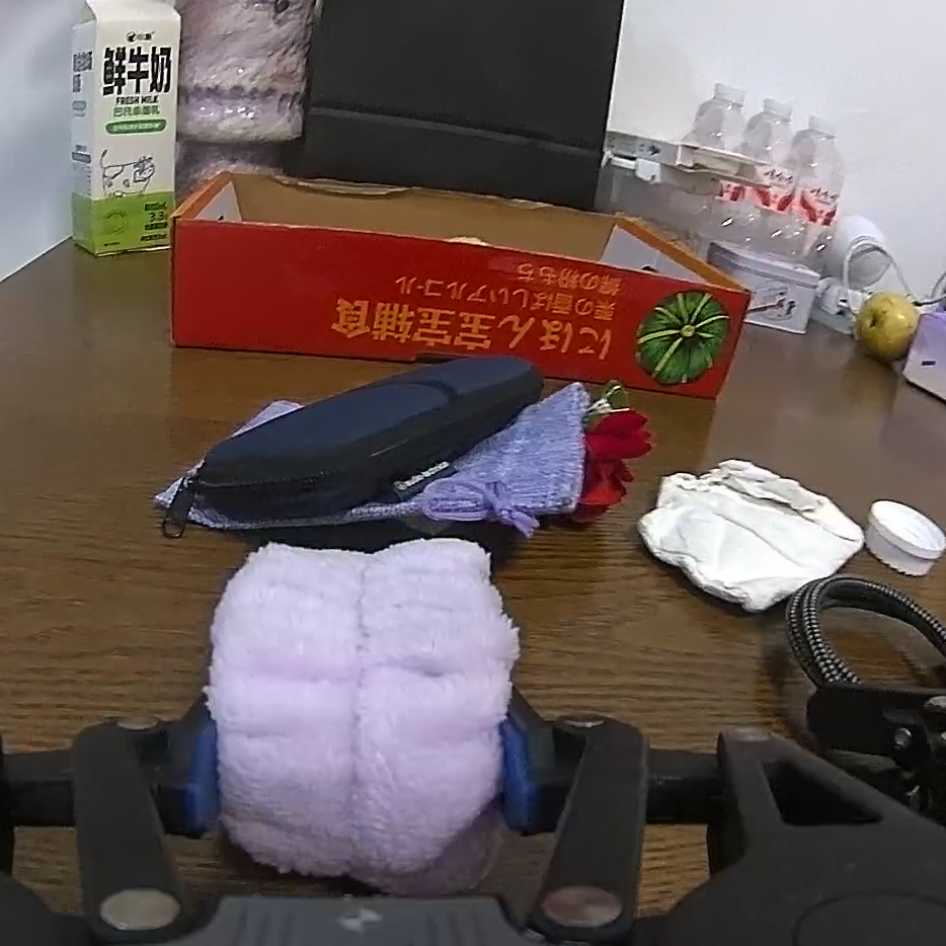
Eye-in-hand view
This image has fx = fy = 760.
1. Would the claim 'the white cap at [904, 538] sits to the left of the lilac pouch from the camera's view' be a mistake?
yes
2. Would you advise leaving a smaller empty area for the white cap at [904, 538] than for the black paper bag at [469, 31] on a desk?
yes
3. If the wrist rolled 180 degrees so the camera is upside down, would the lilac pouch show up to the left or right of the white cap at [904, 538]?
right
